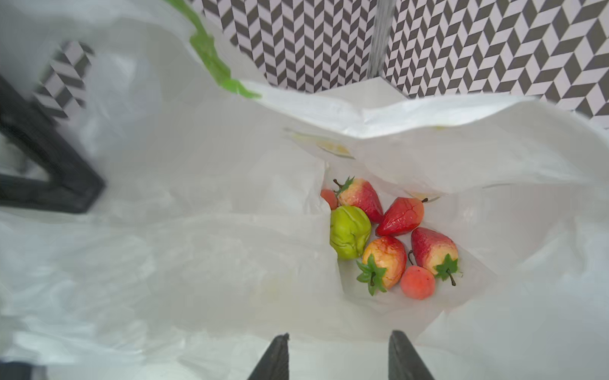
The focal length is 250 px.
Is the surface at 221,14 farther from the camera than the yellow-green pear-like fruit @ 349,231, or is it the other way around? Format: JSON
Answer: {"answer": "surface at 221,14"}
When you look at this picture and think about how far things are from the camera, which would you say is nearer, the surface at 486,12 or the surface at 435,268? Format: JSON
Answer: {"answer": "surface at 435,268"}
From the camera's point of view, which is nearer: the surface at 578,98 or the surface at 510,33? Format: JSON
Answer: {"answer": "surface at 578,98"}
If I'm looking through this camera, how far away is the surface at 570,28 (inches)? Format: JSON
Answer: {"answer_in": 13.7}
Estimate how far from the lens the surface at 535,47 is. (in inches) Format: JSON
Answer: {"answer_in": 15.4}
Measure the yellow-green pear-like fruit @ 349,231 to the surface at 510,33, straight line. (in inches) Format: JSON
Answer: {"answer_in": 16.8}
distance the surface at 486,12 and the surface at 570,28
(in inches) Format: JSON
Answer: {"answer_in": 5.3}
